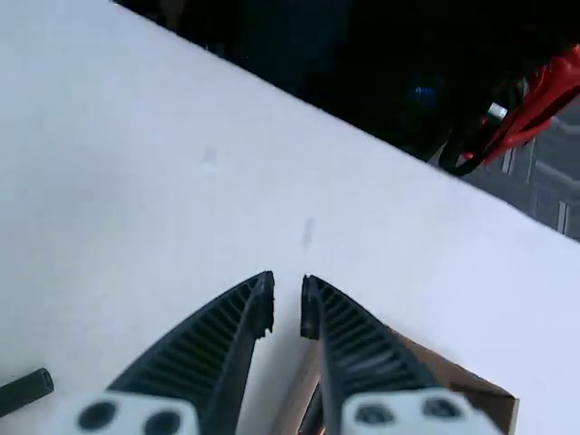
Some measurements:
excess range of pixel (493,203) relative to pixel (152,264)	9.0 cm
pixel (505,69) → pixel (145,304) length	51.6 cm
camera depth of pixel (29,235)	31.0 cm
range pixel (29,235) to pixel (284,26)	28.5 cm
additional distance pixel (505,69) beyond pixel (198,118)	16.3 cm
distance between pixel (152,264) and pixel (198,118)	13.8 cm
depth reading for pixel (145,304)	31.1 cm
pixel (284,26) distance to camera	39.2 cm
